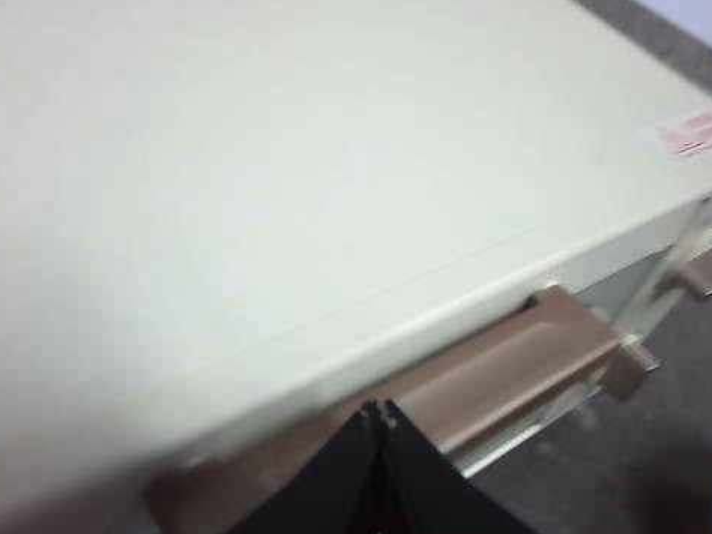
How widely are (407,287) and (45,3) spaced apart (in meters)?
0.179

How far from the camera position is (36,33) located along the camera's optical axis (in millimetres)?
242

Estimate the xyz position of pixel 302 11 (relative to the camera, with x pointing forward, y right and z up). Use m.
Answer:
(0.289, -0.022, 0.107)

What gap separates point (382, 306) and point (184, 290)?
5.1cm

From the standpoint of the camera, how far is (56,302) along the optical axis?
16.2 centimetres

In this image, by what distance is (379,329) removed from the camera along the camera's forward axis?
175mm

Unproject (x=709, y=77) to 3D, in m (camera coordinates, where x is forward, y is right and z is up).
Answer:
(0.834, 0.433, 0.233)

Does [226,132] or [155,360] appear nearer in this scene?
[155,360]

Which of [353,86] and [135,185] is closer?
[135,185]

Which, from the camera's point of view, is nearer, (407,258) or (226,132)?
(407,258)

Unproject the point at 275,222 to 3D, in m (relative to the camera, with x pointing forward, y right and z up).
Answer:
(0.195, -0.023, 0.013)

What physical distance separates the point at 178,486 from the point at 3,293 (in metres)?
0.061

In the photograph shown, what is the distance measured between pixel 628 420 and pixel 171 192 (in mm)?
351

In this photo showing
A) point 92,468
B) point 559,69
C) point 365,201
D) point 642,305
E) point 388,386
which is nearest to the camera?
point 92,468

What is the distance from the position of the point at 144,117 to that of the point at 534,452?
11.77 inches

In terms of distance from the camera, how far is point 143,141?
210 millimetres

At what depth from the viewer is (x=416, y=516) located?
3.36 inches

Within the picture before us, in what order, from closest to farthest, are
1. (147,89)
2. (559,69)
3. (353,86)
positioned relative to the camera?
(147,89)
(353,86)
(559,69)

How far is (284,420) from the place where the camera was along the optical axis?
165 mm

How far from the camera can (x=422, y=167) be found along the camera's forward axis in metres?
0.226

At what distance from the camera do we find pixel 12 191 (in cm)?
18.5

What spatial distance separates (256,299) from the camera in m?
0.174

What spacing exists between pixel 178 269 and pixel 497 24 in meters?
0.208
